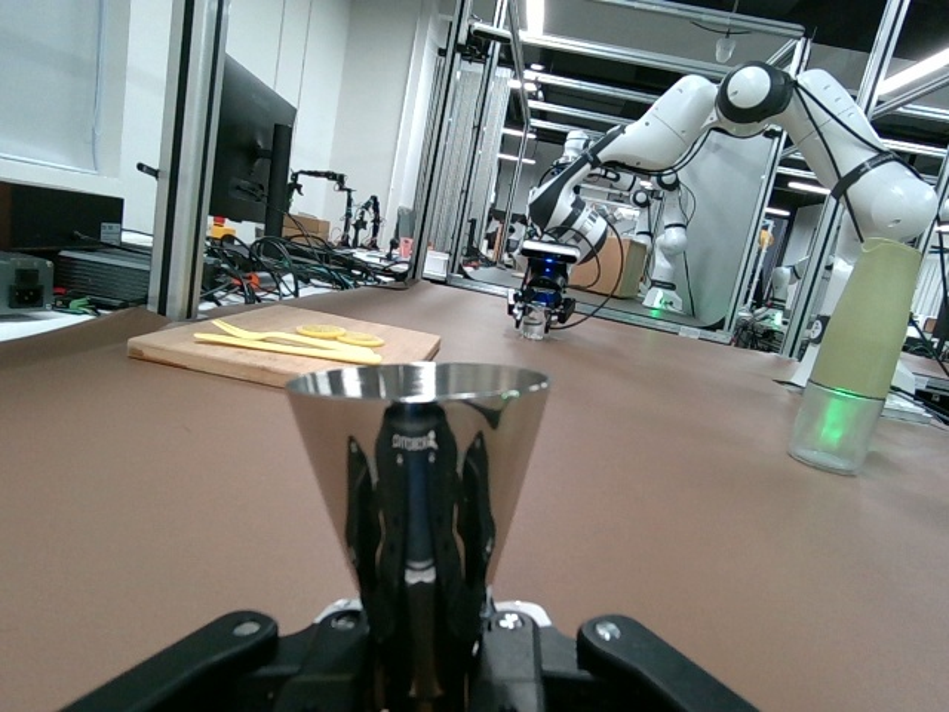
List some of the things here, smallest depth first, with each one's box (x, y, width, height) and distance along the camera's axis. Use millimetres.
- wooden cutting board: [128, 306, 312, 81]; 507 mm
- gray power supply box: [0, 252, 53, 64]; 557 mm
- yellow wooden utensil: [194, 332, 189, 33]; 577 mm
- yellow lemon slice: [297, 325, 50, 15]; 644 mm
- yellow lemon slice: [337, 331, 47, 16]; 661 mm
- gray power supply box: [56, 248, 94, 61]; 670 mm
- black computer monitor: [209, 55, 88, 181]; 1311 mm

